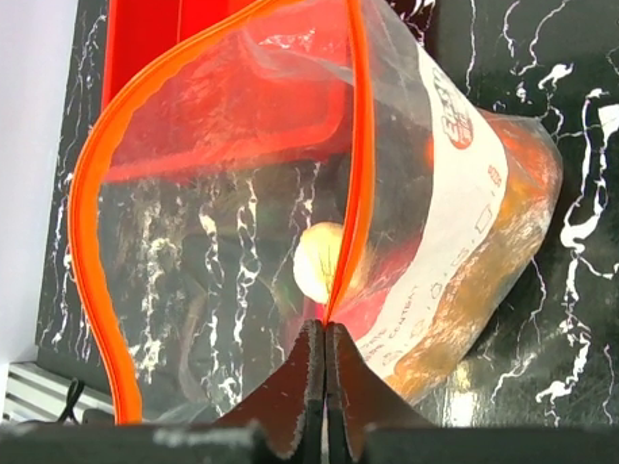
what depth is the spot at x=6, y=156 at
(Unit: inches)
28.5 inches
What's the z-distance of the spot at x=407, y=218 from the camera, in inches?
6.2 inches
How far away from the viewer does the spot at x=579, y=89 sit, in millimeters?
344 millimeters
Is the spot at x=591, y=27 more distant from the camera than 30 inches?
No
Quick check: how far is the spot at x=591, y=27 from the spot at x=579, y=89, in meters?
0.041 meters
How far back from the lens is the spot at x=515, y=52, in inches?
14.7 inches
